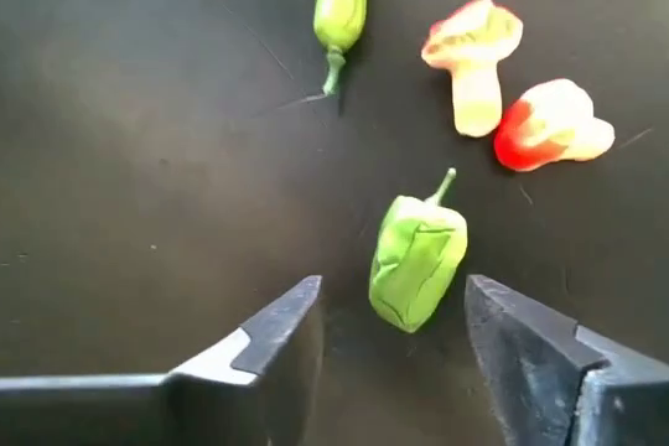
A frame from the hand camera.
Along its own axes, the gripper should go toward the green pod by 2 centimeters to the left and 7 centimeters up.
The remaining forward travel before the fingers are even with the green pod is 4 centimeters.
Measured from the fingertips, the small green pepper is 1 centimeter away.
